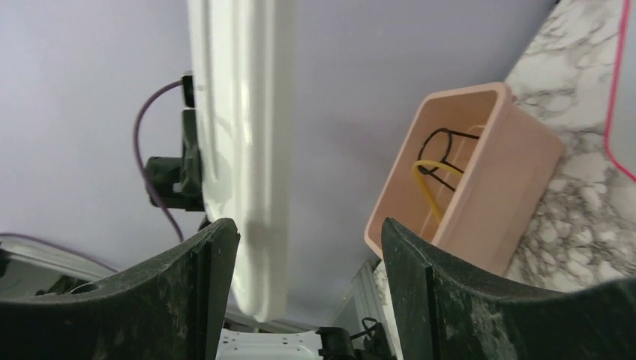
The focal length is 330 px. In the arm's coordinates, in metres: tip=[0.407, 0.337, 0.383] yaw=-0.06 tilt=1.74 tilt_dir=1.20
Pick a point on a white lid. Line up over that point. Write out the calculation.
White lid: at (237, 200)
Going straight down, the gripper lands at: (308, 223)
Offset right in the image ≈ -0.015 m
Offset up in the image ≈ 0.016 m
Image right, in the arm's axes = (cos(yaw), sin(yaw)) = (cos(-0.06), sin(-0.06)) = (0.998, -0.060)
Image up, in the arm's axes = (-sin(yaw), cos(yaw)) = (0.060, 0.998)
Move = offset right × image right + offset up × image up = -0.015 × (0.998, -0.060) + 0.016 × (0.060, 0.998) = (-0.014, 0.017) m
Goal = tip + move = (0.407, 0.337) + (-0.014, 0.017) = (0.393, 0.354) m
Length of the move = √((-0.014)² + 0.017²) = 0.022 m
Lined up before the move (within 0.02 m)? 0.022 ≥ 0.02, so no
